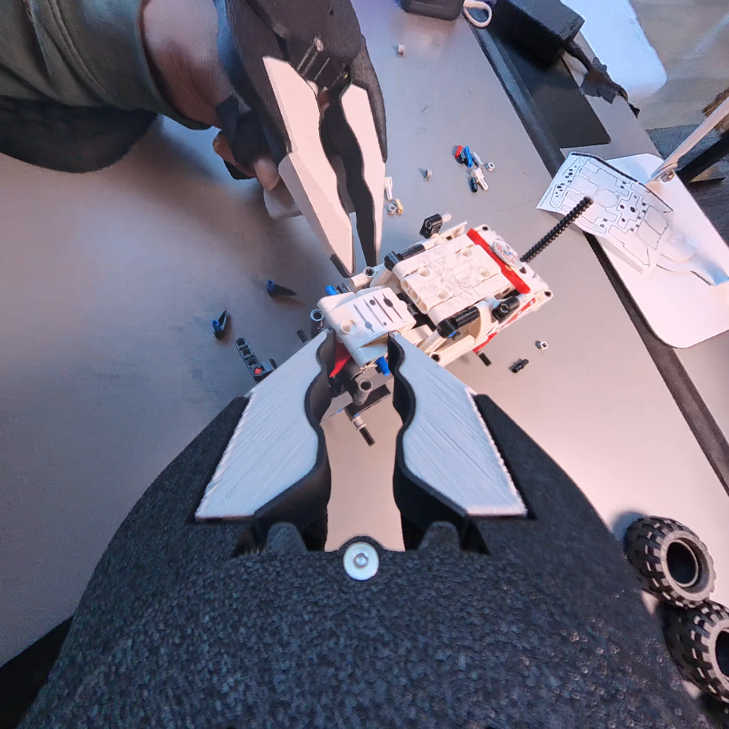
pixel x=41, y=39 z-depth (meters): 0.19
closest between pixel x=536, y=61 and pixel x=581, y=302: pixel x=581, y=302
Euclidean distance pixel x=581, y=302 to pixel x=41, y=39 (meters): 0.44
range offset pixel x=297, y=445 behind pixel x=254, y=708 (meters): 0.04
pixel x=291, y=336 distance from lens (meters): 0.24
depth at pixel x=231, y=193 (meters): 0.27
